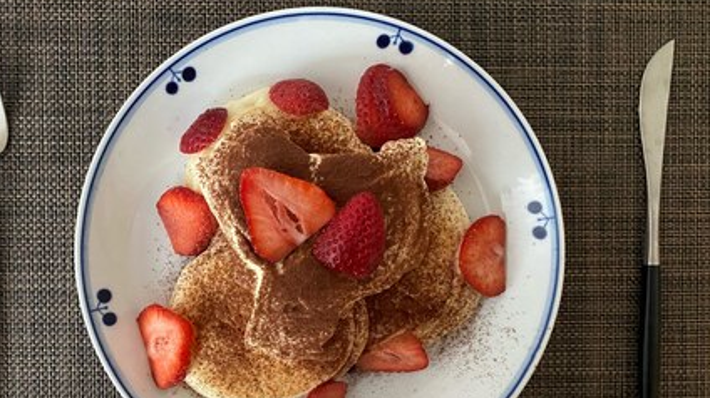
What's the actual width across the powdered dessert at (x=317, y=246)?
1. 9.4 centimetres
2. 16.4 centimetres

2

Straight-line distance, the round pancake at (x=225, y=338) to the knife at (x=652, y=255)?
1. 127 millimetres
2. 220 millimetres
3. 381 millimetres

2

